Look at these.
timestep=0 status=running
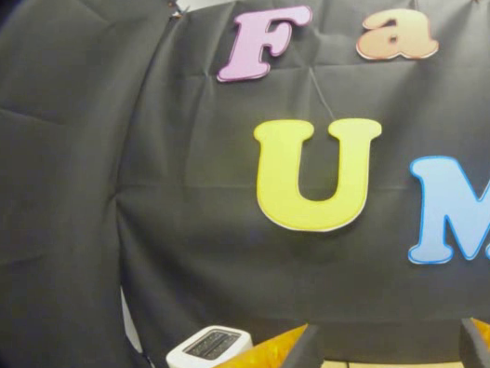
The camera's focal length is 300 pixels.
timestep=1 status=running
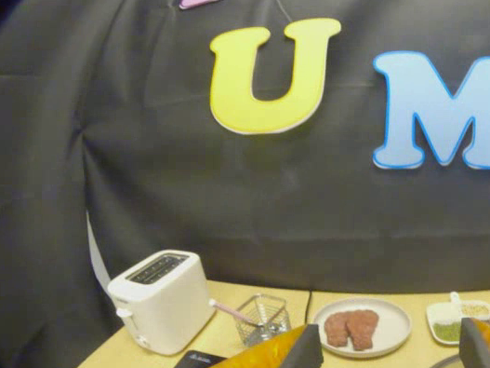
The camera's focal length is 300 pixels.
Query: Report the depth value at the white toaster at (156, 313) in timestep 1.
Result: Roughly 20.9 in from the viewpoint.
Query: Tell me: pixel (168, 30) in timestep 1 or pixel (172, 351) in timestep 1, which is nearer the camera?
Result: Pixel (172, 351) in timestep 1, by the look of it.
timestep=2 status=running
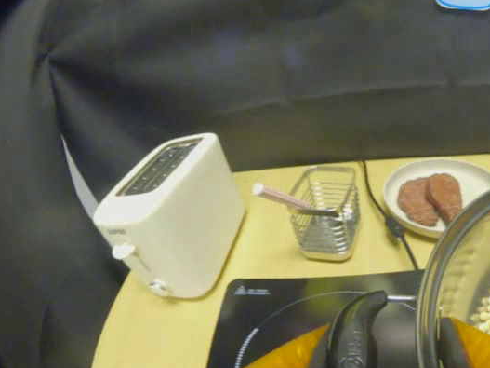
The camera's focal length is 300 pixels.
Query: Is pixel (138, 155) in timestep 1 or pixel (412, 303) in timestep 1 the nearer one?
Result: Pixel (412, 303) in timestep 1 is closer.
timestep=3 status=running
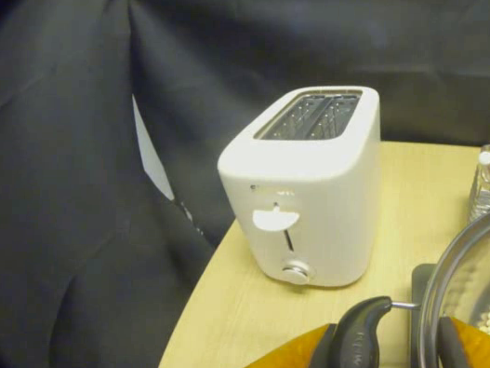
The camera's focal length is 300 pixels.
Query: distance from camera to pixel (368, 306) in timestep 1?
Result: It's 23.6 in away.
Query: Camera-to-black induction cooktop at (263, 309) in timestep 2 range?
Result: Somewhere near 12.3 in.
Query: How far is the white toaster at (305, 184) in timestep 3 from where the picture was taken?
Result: 8.7 in from the camera.
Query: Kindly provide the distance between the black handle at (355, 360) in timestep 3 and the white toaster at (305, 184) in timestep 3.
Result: Roughly 5.9 in in a straight line.
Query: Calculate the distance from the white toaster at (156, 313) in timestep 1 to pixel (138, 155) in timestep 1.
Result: Roughly 20.9 in.
